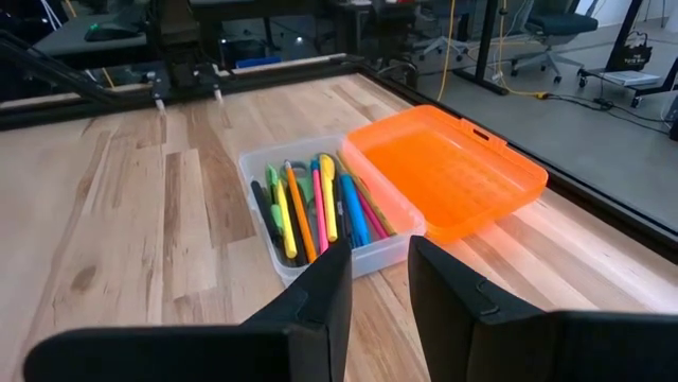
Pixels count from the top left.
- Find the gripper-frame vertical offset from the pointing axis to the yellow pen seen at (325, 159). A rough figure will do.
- down: 5 centimetres
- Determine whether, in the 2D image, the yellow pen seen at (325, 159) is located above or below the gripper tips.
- above
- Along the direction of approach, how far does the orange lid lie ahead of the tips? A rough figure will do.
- 27 centimetres
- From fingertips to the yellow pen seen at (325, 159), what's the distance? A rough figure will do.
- 31 centimetres
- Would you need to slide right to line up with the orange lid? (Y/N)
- Y
